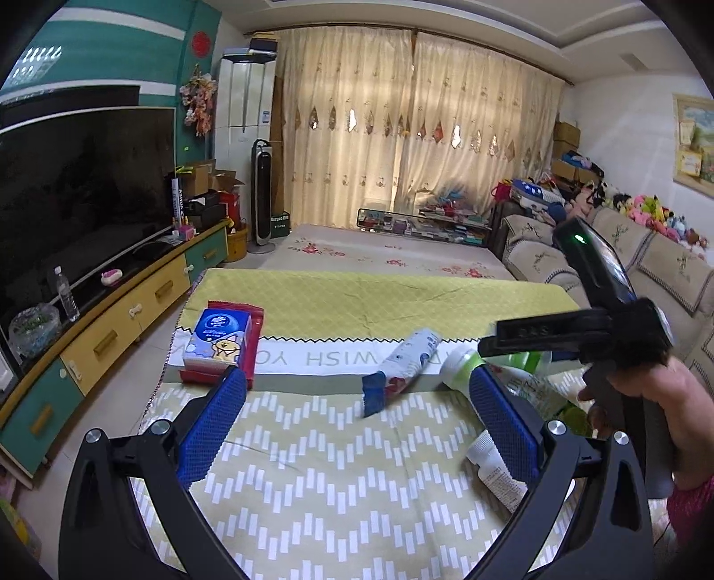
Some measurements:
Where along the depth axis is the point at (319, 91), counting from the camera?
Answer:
The point at (319, 91) is at a depth of 2.11 m.
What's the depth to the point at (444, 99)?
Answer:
The point at (444, 99) lies at roughly 2.05 m from the camera.
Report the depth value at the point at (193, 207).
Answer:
In this image, the depth of the point at (193, 207) is roughly 1.57 m.
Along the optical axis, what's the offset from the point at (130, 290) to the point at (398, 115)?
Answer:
With the point at (130, 290) set to zero depth, the point at (398, 115) sits at 1.19 m.
